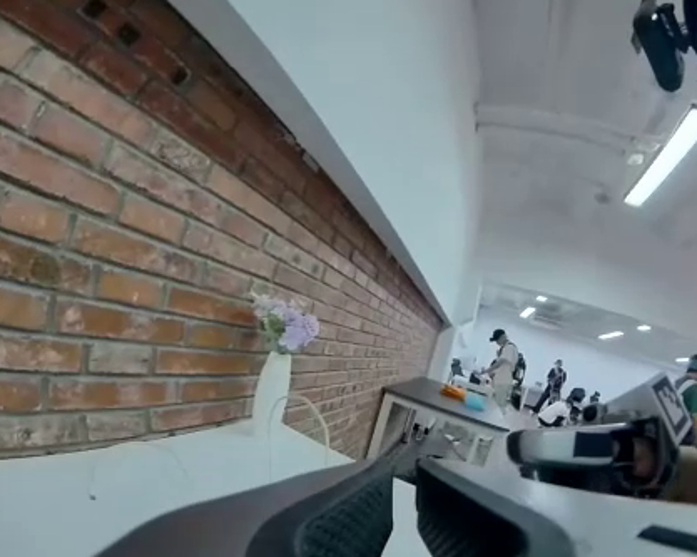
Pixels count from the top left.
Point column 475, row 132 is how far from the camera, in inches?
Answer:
71.2 inches
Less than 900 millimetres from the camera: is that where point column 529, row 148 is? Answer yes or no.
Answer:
No
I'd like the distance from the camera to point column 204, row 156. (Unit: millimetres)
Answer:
464 millimetres
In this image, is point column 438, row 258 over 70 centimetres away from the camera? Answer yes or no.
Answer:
Yes
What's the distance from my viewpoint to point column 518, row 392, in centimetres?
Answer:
273.5 centimetres
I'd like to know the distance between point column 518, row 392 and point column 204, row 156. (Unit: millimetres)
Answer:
3886 millimetres
